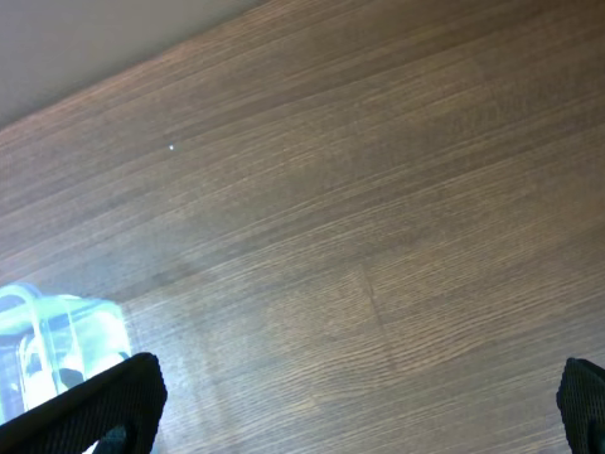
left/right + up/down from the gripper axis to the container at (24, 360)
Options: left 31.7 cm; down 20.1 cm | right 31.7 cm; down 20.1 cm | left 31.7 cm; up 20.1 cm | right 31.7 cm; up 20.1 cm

left 31.7 cm; down 20.1 cm

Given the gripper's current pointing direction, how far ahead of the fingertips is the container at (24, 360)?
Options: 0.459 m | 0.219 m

0.219 m

